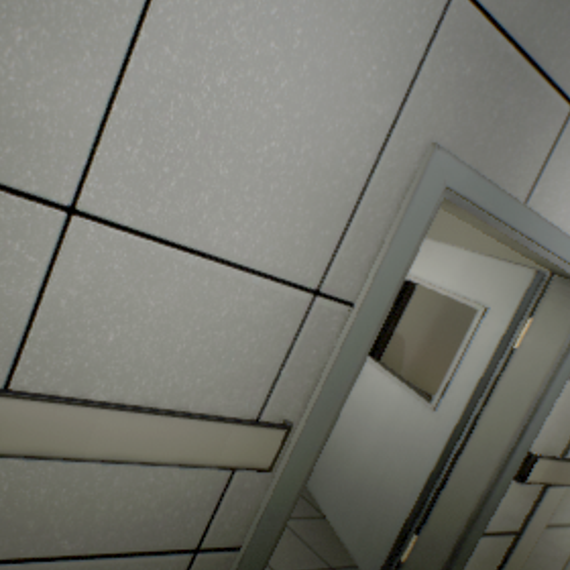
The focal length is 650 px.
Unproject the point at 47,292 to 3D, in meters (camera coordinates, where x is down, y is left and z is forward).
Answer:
(0.02, 0.58, 1.52)

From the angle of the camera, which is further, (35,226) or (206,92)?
(206,92)

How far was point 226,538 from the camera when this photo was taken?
2314 mm

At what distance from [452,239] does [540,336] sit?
6.39ft

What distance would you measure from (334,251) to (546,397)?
6.43ft

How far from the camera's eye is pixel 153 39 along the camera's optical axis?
1.49 m

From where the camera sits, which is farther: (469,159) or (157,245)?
(469,159)

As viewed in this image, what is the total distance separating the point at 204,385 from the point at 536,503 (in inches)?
115

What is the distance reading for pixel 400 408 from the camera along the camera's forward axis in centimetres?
425

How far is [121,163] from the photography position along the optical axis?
5.05ft

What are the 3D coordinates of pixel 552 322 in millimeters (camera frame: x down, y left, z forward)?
(206, -1335, 3547)

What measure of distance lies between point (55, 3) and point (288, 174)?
2.60 feet

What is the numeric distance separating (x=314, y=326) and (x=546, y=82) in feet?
4.13

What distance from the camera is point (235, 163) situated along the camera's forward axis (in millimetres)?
1765

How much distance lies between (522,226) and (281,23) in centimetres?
148

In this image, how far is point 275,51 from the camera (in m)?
1.73

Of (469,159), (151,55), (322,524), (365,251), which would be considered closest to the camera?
(151,55)

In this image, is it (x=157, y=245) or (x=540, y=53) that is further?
(x=540, y=53)

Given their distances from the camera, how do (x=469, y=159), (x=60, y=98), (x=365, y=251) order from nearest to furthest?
(x=60, y=98) → (x=365, y=251) → (x=469, y=159)

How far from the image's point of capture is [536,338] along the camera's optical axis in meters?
3.58

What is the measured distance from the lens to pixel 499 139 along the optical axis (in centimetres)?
251

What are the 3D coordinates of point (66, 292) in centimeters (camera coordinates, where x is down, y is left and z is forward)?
(2, 55, 156)

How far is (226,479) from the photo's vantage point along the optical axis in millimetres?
2198
